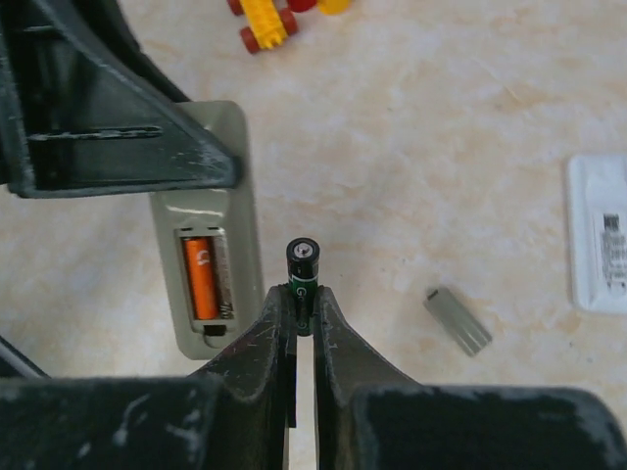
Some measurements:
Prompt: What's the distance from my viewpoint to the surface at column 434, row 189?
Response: Roughly 0.39 metres.

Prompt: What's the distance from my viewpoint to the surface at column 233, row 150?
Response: Roughly 0.18 metres.

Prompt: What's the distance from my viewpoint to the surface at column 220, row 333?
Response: Roughly 0.21 metres.

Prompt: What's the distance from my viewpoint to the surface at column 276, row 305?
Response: Roughly 0.12 metres.

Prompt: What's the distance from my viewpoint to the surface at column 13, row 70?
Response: Roughly 0.15 metres.

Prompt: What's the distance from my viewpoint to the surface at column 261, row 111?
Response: Roughly 0.46 metres.

